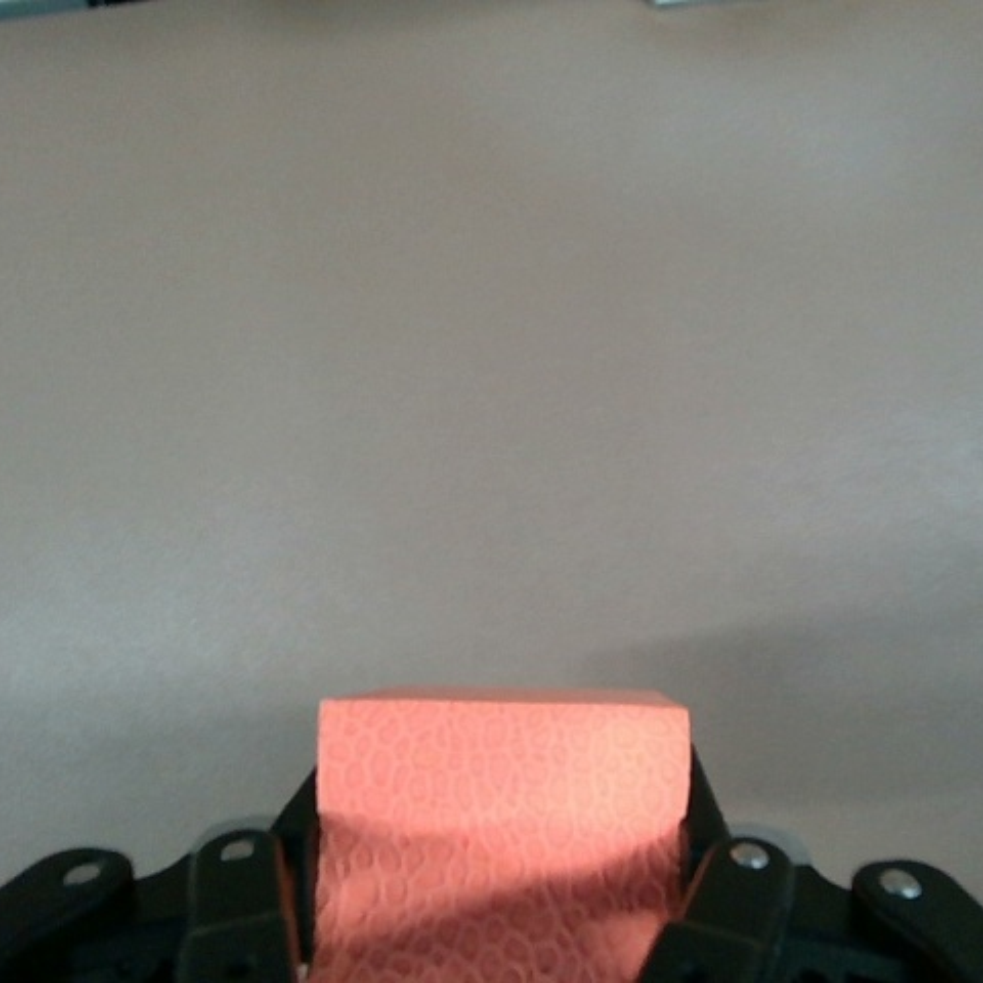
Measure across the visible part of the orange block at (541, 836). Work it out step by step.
Actual span ≈ 5.7 cm
Edge pixels: (322, 836), (678, 836)
Span in the image = 678 - 322 = 356 px
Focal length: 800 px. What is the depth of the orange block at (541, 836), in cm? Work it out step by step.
Depth = focal length * actual span / span in the image = 800 * 5.7 / 356 = 12.8 cm
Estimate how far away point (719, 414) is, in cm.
31.3
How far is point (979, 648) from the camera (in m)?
0.299
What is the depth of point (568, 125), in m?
0.330
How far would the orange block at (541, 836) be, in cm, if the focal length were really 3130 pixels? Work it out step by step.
Depth = focal length * actual span / span in the image = 3130 * 5.7 / 356 = 50.1 cm
